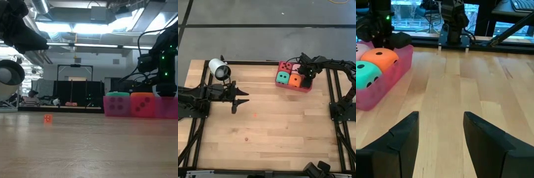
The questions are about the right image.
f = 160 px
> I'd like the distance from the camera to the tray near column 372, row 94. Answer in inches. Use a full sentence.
The tray near column 372, row 94 appears at a camera distance of 13.3 in.
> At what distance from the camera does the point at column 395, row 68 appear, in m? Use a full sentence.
Along the camera's viewing axis, the point at column 395, row 68 is 0.411 m out.
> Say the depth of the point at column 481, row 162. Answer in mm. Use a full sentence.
The point at column 481, row 162 is at a depth of 81 mm.
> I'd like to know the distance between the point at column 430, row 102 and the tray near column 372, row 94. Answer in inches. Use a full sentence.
distance from the point at column 430, row 102 to the tray near column 372, row 94 is roughly 5.4 in
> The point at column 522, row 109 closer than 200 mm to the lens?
No
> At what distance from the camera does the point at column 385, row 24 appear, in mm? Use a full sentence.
From the lens, the point at column 385, row 24 is about 416 mm away.
